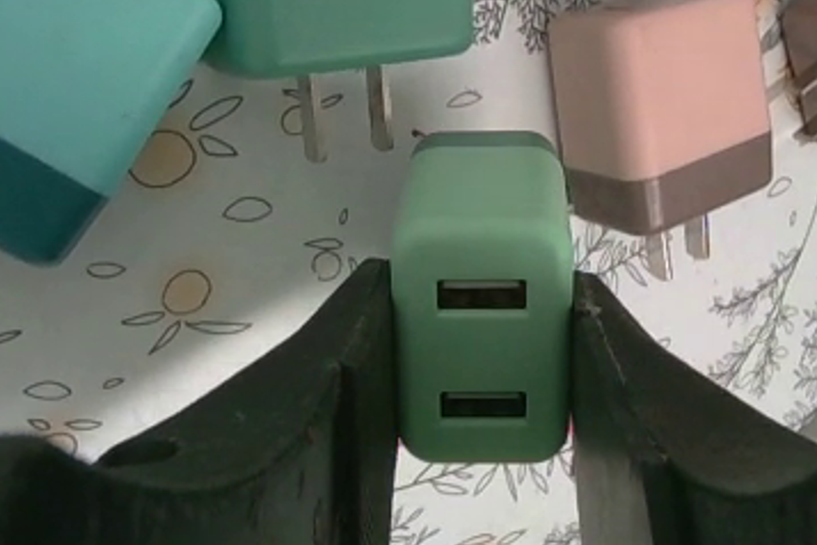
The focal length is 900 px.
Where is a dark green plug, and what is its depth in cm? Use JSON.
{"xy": [481, 285], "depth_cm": 12.3}
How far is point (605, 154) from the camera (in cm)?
18.0
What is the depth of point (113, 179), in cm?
12.3
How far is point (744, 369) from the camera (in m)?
0.243
